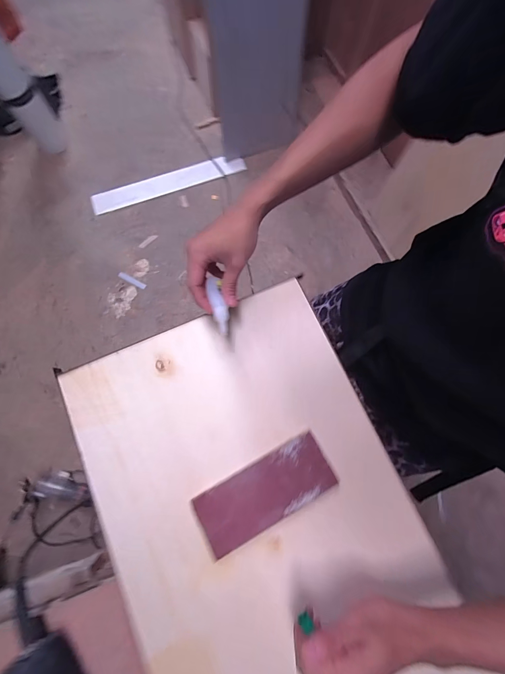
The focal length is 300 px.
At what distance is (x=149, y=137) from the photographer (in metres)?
1.536

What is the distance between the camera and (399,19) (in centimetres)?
128.7

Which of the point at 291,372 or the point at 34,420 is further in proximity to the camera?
the point at 34,420

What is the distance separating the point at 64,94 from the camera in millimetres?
1699

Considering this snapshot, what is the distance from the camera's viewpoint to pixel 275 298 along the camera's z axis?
1.514ft

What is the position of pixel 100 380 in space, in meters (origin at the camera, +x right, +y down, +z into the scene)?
(-0.216, 0.063, 0.425)

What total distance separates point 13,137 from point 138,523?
1975mm

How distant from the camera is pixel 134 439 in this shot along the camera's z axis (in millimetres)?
407

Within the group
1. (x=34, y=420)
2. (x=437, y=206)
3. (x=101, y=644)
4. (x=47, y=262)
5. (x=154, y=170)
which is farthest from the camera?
(x=154, y=170)

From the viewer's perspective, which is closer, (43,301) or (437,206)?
(437,206)

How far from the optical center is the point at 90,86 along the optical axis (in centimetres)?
166.7

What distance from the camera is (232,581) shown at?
0.377 m

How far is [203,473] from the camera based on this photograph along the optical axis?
0.402 metres

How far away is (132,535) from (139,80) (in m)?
2.180

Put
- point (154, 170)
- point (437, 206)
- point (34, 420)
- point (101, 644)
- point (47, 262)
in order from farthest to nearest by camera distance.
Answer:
point (154, 170)
point (47, 262)
point (34, 420)
point (437, 206)
point (101, 644)

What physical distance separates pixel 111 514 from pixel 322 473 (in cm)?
27.8

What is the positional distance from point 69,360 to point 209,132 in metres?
1.359

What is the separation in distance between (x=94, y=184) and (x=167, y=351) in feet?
4.760

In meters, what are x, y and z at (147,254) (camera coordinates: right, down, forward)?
(-0.501, -0.394, 1.417)

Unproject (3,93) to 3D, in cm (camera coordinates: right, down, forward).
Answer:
(-114.3, -111.7, 135.4)

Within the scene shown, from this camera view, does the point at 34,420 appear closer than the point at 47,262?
Yes

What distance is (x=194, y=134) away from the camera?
1634mm

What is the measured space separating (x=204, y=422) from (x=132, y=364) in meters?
0.132
